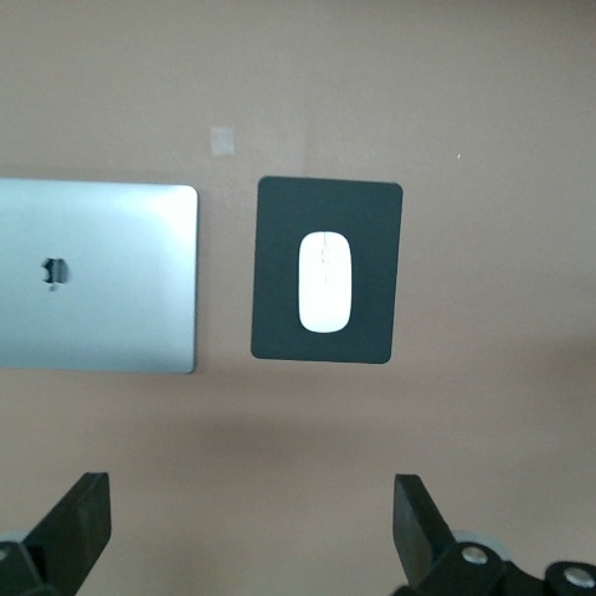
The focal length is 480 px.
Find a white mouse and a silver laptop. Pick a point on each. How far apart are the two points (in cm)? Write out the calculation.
White mouse: pixel (324, 251), depth ≈ 53.9 cm
Silver laptop: pixel (49, 273), depth ≈ 53.3 cm
Offset in the image plane ≈ 30.8 cm
Depth offset = 53.9 - 53.3 = 0.6 cm
Straight-line distance = √(offset in the image plane² + depth offset²) = √(30.8² + 0.6²) = 30.8 cm
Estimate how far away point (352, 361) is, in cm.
56.0
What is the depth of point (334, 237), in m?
0.540
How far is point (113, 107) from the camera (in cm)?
52.5
